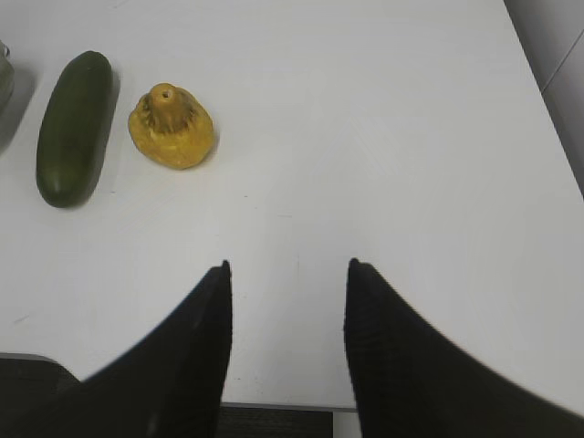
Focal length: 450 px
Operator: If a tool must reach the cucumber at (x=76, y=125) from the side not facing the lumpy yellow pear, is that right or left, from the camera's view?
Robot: Left.
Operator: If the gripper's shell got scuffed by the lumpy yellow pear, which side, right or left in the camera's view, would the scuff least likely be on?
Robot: Right.
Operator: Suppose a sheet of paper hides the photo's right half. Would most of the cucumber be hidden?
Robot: No.
